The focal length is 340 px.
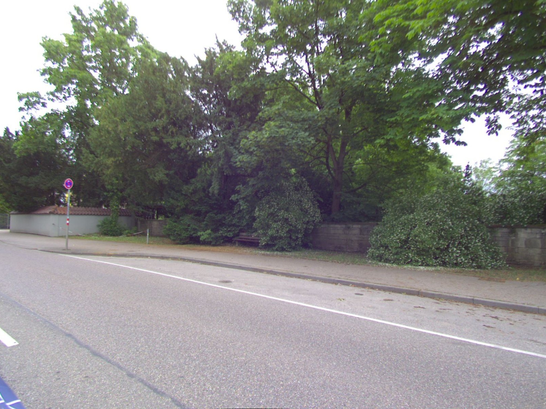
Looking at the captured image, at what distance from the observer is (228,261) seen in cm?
1154

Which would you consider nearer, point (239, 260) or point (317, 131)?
point (317, 131)

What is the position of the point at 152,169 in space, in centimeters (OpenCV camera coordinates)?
(-598, -169, 1650)

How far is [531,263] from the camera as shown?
11.4 m

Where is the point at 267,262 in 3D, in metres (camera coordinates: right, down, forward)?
(-0.20, 1.93, 11.71)

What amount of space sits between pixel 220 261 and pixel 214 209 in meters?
6.69

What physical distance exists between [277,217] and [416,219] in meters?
5.44

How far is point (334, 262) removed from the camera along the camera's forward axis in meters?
11.8

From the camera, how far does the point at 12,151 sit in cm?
2149

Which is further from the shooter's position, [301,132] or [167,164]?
[167,164]

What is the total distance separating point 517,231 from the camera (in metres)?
11.7

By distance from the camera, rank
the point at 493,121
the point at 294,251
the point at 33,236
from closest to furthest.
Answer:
the point at 493,121
the point at 294,251
the point at 33,236

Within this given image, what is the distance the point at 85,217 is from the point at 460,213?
2260 centimetres

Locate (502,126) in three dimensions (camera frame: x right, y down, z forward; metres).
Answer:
(7.57, -2.49, 11.63)

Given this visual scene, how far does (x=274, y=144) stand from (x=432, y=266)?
6.34 meters

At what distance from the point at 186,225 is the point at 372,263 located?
952cm

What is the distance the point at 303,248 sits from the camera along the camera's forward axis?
15872 mm

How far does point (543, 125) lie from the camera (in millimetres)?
14110

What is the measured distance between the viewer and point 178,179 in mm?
17941

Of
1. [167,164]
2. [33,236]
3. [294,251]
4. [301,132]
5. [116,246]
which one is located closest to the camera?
[301,132]

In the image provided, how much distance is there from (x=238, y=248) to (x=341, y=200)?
215 inches

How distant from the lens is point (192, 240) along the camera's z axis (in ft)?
60.2

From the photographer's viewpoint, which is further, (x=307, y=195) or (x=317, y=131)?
(x=307, y=195)
